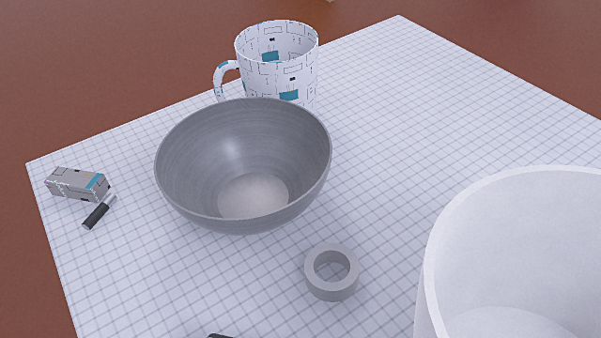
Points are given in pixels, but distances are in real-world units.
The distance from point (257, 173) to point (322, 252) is 0.131 metres.
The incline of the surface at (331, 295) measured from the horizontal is 89°.
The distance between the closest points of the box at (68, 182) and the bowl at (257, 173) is 0.091 metres.
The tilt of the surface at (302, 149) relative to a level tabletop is 54°.
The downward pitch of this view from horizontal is 45°.
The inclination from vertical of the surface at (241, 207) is 90°.
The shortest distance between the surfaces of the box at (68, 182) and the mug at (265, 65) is 0.147 metres.
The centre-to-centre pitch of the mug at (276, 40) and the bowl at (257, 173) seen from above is 0.143 metres.
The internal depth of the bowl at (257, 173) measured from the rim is 0.068 metres.
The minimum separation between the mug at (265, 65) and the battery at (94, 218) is 0.153 metres.
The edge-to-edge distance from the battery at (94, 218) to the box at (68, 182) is 0.008 metres.
